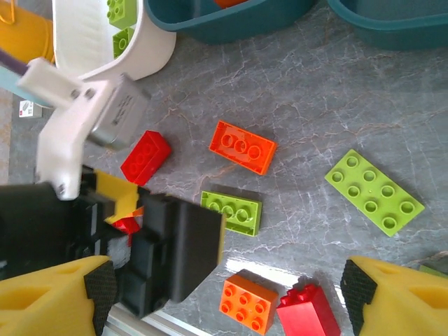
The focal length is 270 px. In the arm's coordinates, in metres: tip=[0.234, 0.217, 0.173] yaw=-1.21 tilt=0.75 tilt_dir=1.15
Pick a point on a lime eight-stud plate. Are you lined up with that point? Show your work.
Lime eight-stud plate: at (374, 191)
Spot straight below the gripper: (333, 215)
Gap right in the picture ≈ 0.032 m
Gap up in the picture ≈ 0.021 m
Picture right, in the arm's axes = (cos(yaw), sin(yaw)) = (cos(-1.21), sin(-1.21)) = (0.353, -0.936)
Picture up, in the arm's axes = (-sin(yaw), cos(yaw)) = (0.936, 0.353)
Move = gap right × picture right + gap up × picture up = 0.032 × (0.353, -0.936) + 0.021 × (0.936, 0.353) = (0.031, -0.023) m
Target = tip + move = (0.234, 0.217) + (0.031, -0.023) = (0.265, 0.194) m
Distance to move = √(0.031² + (-0.023)²) = 0.039 m
Lined up (within 0.02 m)? 0.039 ≥ 0.02, so no
